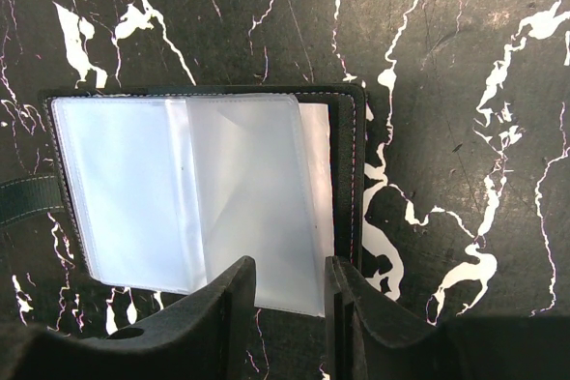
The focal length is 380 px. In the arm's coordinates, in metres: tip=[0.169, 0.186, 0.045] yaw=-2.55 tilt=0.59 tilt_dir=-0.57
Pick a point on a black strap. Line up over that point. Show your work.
Black strap: pixel (31, 196)
Going straight down, the gripper lands at: (303, 242)
Error right in the image ≈ -0.149 m
Error up in the image ≈ 0.008 m
Image right, in the arm's axes = (cos(yaw), sin(yaw)) = (cos(-2.55), sin(-2.55)) = (-0.830, -0.558)
Image up, in the arm's axes = (-sin(yaw), cos(yaw)) = (0.558, -0.830)
Move = error right × image right + error up × image up = -0.149 × (-0.830, -0.558) + 0.008 × (0.558, -0.830) = (0.128, 0.077) m
Goal = tip + move = (0.169, 0.186) + (0.128, 0.077) = (0.297, 0.263) m
Distance to move = √(0.128² + 0.077²) = 0.149 m
Lined up to begin with (within 0.02 m)? 0.149 ≥ 0.02, so no
